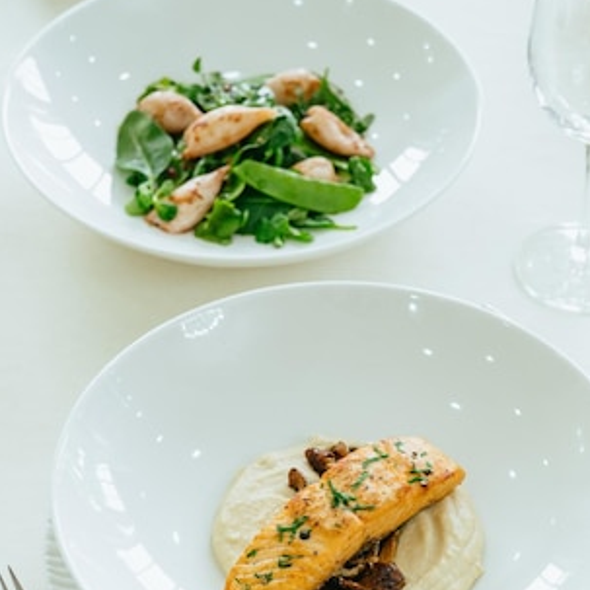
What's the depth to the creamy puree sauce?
97.6 cm
